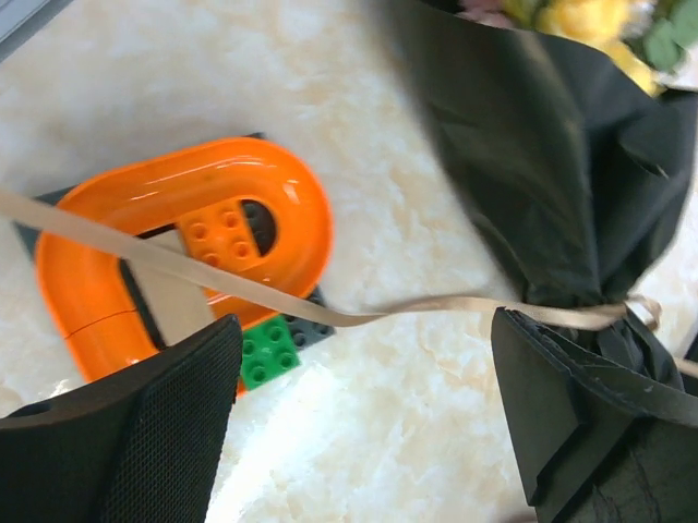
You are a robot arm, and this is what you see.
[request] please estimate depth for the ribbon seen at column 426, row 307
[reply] It's roughly 13.0 in from the lens.
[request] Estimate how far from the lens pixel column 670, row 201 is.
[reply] Maybe 12.2 in.
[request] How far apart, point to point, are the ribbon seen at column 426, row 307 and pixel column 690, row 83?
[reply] Around 15.4 in, point to point.
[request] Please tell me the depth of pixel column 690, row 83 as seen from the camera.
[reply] It's 18.2 in away.
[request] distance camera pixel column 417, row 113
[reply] Roughly 12.6 in from the viewpoint.
